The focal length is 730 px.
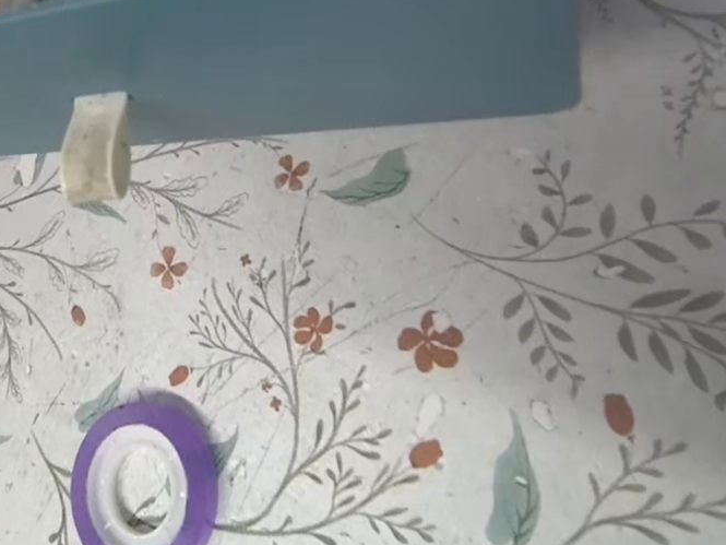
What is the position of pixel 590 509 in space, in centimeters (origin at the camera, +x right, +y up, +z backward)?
(5.3, -5.5, -21.7)

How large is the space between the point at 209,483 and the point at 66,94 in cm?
13.7

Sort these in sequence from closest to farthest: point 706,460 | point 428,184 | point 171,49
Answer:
1. point 171,49
2. point 706,460
3. point 428,184

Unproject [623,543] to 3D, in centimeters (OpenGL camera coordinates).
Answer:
(6.0, -6.1, -21.4)

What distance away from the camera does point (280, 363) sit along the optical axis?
0.245 m

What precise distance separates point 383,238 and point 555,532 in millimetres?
87

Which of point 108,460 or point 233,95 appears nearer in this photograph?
point 233,95

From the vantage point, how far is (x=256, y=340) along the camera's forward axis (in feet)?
0.814

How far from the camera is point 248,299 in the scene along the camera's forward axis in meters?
0.252

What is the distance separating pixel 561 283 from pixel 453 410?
0.146 feet

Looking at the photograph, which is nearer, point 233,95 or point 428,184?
point 233,95

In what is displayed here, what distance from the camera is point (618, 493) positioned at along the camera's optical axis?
8.51 inches

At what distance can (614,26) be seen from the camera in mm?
234

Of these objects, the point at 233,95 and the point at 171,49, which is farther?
the point at 233,95

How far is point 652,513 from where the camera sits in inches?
8.41

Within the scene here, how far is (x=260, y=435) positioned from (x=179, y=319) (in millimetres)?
48

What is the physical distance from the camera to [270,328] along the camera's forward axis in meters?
0.248

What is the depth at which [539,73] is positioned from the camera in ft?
0.468

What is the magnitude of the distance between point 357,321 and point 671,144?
0.096 meters

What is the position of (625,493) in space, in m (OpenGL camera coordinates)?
(0.061, -0.050, -0.216)

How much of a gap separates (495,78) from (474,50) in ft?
0.042

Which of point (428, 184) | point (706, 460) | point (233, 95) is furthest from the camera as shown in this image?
point (428, 184)

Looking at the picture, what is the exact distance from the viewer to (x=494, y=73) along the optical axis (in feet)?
0.467
